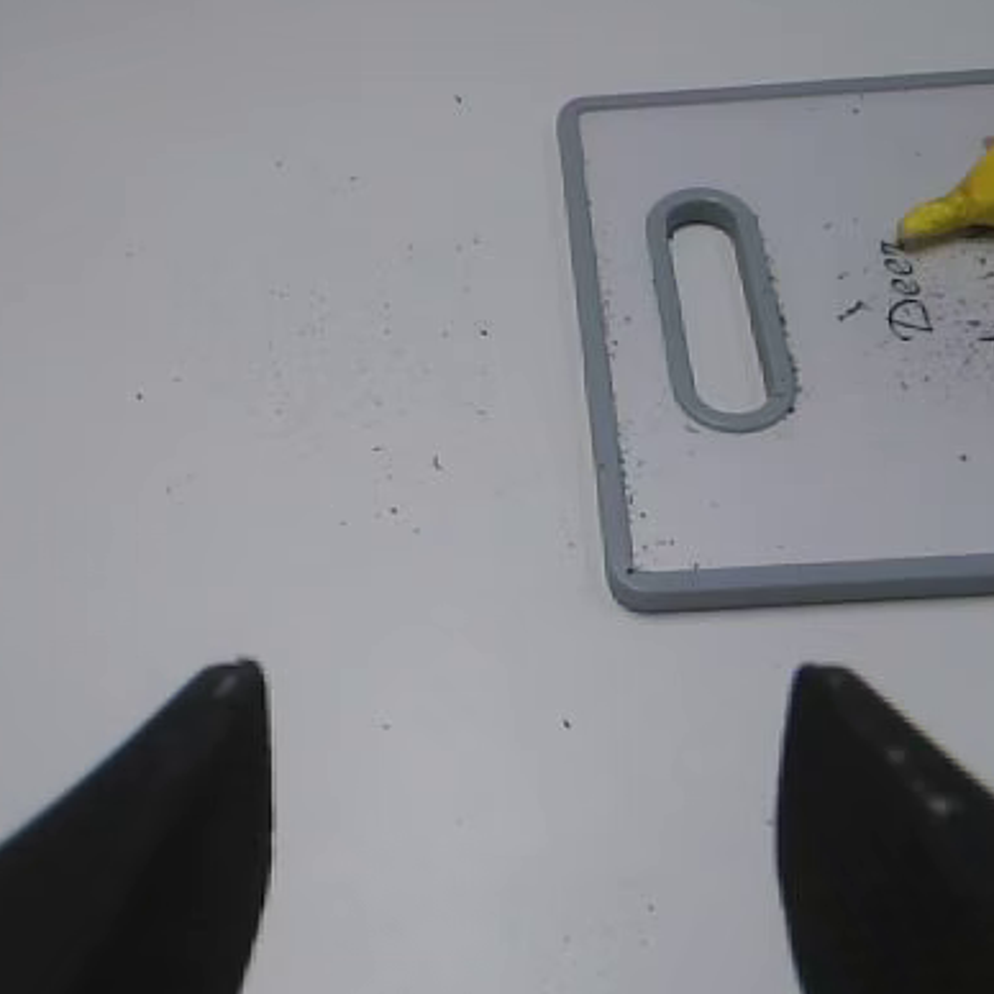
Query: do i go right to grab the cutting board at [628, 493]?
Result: yes
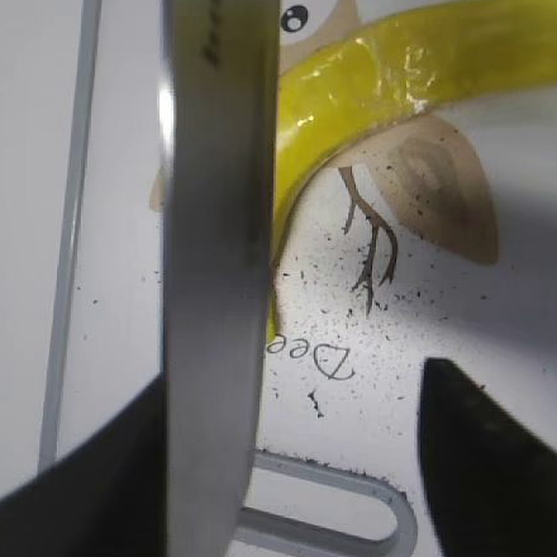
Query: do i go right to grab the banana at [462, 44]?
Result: yes
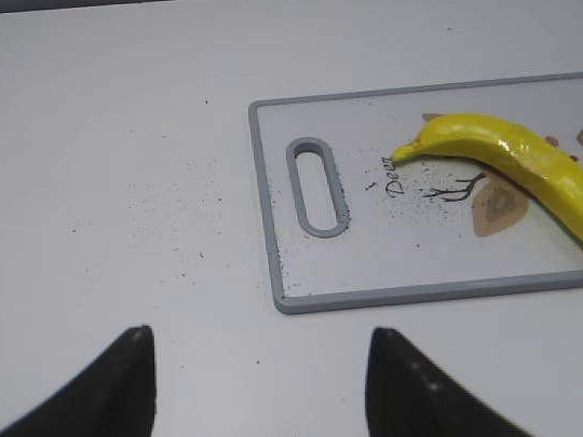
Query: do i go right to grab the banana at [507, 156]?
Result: yes
